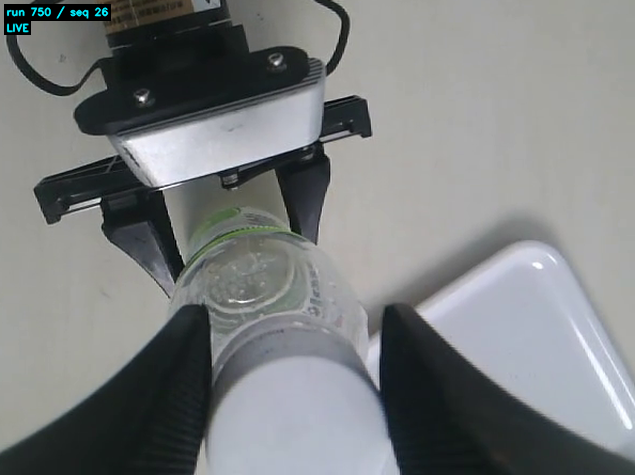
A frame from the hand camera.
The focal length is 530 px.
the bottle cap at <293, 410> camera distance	98 mm
